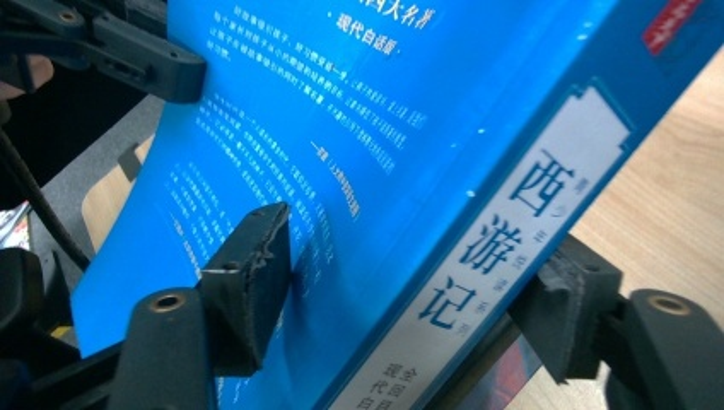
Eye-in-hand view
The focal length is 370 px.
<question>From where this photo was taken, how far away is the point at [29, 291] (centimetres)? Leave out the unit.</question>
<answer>29.3</answer>
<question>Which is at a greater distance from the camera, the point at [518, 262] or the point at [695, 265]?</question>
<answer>point at [695, 265]</answer>
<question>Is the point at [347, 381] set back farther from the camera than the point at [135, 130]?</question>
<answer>No.</answer>
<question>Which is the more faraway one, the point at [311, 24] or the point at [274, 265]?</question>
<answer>point at [311, 24]</answer>
